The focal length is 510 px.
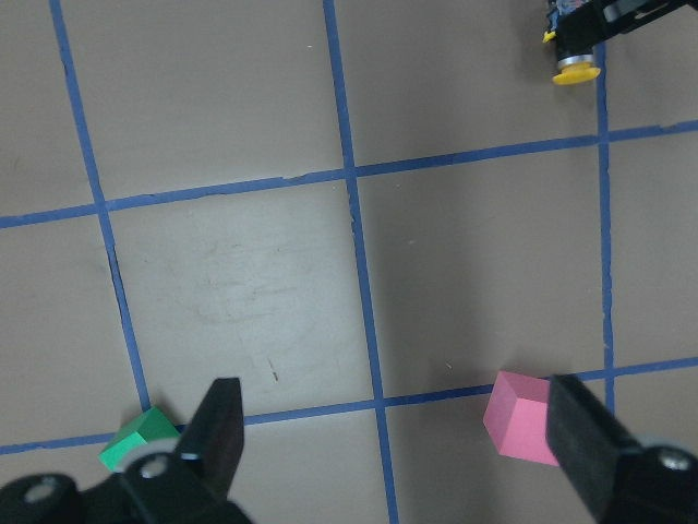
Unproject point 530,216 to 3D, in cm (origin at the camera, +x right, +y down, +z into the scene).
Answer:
(17.0, -4.5, 48.0)

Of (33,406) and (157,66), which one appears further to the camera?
(33,406)

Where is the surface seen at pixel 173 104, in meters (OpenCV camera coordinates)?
(-0.161, -0.144, 0.457)

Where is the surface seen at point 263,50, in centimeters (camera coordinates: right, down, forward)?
(-7.9, -18.9, 45.0)

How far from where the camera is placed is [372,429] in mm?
518

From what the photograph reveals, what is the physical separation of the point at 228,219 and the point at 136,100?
0.435 ft

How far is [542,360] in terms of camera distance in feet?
1.66

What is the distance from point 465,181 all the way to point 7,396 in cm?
50.0

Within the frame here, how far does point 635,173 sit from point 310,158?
305mm

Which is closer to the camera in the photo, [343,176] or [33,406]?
[343,176]

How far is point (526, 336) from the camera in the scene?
50.2cm

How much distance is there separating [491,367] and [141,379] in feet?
1.15

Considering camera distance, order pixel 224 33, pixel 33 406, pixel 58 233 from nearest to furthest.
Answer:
pixel 224 33 → pixel 58 233 → pixel 33 406

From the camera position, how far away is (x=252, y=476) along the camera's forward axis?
52.7 centimetres

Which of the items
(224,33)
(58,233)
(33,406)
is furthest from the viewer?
(33,406)

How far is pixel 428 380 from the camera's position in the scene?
1.671 ft

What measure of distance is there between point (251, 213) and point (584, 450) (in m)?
0.40

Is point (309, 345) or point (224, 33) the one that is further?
point (309, 345)

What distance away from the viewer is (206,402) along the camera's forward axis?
0.12 meters

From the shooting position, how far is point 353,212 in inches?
18.80

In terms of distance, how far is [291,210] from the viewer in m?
0.48

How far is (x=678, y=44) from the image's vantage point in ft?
1.49

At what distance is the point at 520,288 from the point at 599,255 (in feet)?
0.27
